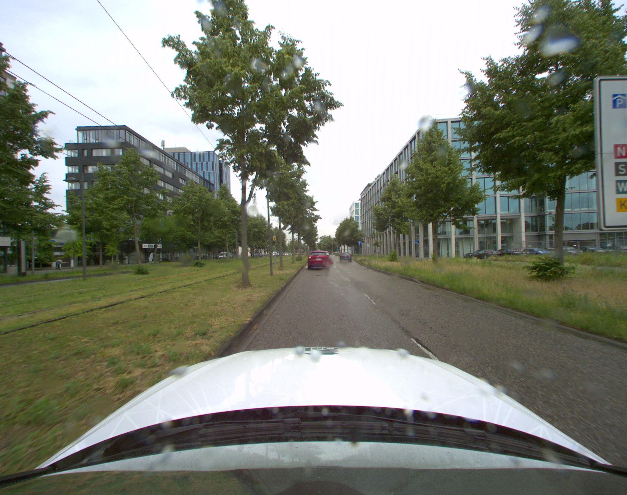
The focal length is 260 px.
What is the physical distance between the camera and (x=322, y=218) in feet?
102

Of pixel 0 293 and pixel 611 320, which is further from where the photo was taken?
pixel 0 293

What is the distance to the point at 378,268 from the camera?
20314mm

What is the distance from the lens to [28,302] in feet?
27.0

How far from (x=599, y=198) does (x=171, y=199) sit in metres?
31.8

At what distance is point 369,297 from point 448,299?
240 centimetres

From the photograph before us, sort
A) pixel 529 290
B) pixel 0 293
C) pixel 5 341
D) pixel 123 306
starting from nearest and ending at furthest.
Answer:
pixel 5 341
pixel 123 306
pixel 529 290
pixel 0 293

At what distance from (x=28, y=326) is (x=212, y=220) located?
33.2m

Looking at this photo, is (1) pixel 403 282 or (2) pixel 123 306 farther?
(1) pixel 403 282

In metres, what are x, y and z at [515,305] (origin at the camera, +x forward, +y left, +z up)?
(6.36, -5.05, -1.43)

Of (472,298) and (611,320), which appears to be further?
(472,298)

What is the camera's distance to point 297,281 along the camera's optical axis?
545 inches

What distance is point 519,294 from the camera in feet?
23.7

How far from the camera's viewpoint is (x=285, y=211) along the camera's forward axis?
17.8 m

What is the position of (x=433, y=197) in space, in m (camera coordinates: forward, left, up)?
(18.09, -8.50, 3.51)

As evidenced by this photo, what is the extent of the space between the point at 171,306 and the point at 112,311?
1.39 meters

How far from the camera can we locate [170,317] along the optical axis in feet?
19.3

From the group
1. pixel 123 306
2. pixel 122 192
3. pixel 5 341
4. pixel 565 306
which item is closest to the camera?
pixel 5 341

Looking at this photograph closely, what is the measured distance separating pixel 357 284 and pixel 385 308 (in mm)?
4886

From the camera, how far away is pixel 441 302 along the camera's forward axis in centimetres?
750

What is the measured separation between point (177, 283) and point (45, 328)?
7.71 meters

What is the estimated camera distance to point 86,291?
10.5 m

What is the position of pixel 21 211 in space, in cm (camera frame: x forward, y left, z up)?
(2083, 2375, 286)
